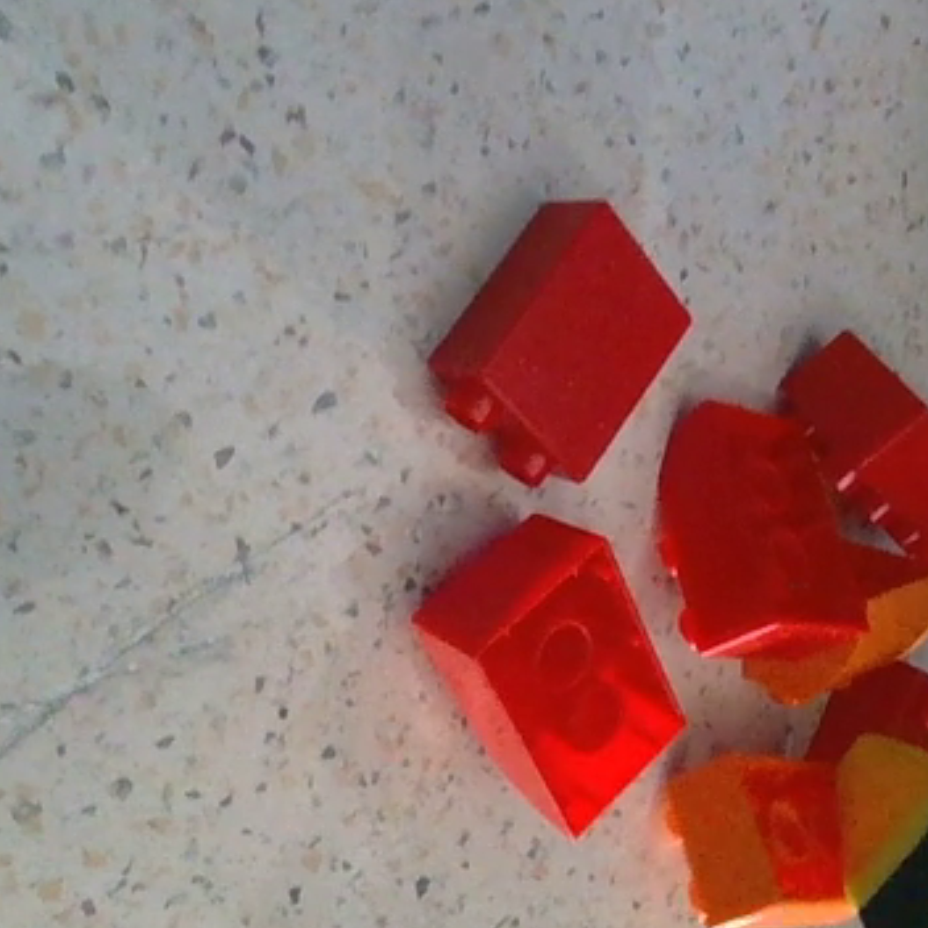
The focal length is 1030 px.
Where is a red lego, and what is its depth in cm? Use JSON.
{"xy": [570, 328], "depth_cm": 17.2}
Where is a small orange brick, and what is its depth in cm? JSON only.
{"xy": [752, 818], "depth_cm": 20.9}
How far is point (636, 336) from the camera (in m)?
0.180
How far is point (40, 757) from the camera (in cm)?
15.0
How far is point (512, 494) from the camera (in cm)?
19.2
